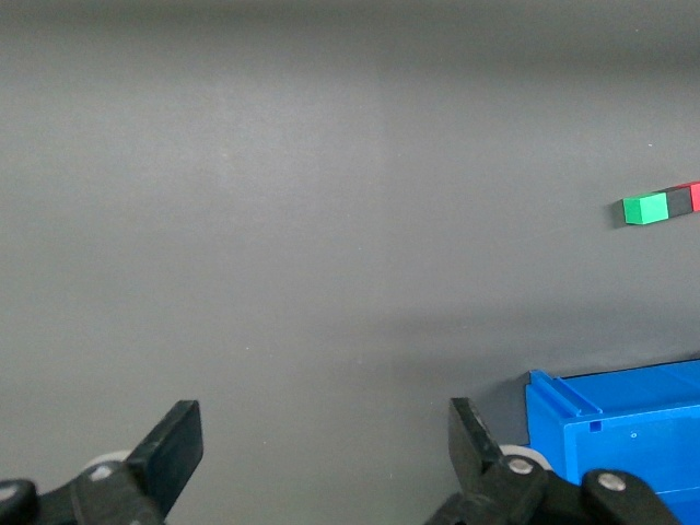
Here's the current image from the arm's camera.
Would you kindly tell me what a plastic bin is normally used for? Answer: A plastic bin is normally used for holding and storing things.
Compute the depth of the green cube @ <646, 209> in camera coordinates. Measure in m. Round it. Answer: approximately 0.55 metres
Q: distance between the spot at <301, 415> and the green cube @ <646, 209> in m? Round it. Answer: approximately 0.55 metres
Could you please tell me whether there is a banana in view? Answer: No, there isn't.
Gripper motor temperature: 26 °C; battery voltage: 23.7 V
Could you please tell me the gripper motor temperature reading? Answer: The gripper motor temperature is 26 °C.
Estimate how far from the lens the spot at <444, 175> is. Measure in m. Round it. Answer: approximately 0.58 metres
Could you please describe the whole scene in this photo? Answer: The photo looks down on a mostly empty, plain grey surface, with two black gripper fingers reaching in from the bottom edge. A blue plastic container sits at the lower right, partly cut off by the frame. Above it, at the right edge, is a small row of green, black and red blocks.
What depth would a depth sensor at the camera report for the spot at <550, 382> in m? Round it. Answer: approximately 0.57 metres
